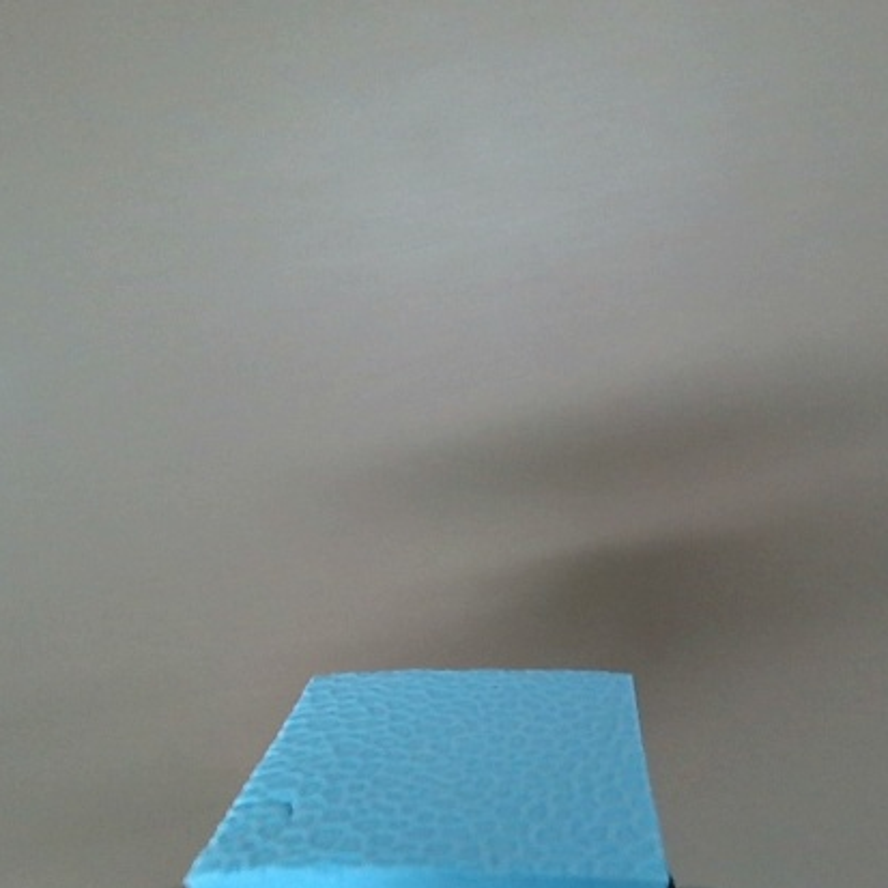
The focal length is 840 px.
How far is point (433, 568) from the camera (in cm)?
33.7
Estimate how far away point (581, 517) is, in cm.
32.8
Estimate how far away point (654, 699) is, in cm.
34.9
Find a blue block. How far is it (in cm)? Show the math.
Location: (441, 833)
Edges: (203, 851), (663, 851)
Span in the image = 663 - 203 = 460 px
Actual span ≈ 6.0 cm
Distance from the camera = focal length × actual span / span in the image = 840 × 6.0 / 460 = 11.0 cm
